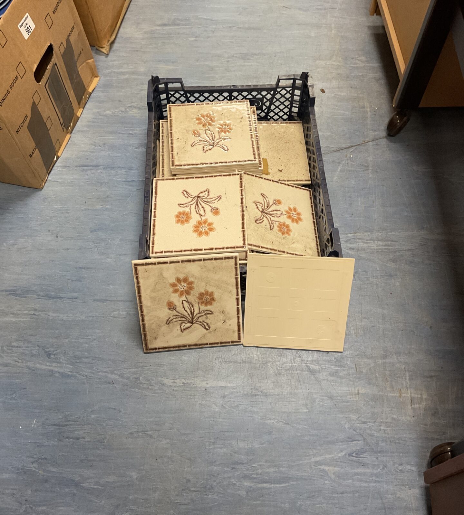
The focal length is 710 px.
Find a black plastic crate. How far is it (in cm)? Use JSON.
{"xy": [267, 109], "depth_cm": 128.6}
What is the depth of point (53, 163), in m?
1.31
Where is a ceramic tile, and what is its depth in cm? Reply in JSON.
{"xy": [189, 301], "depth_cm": 109.7}
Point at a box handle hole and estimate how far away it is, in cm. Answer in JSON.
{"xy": [43, 64], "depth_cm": 125.5}
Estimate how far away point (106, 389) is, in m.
1.09
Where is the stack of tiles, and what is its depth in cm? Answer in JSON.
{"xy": [211, 138], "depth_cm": 118.4}
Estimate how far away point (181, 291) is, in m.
1.09
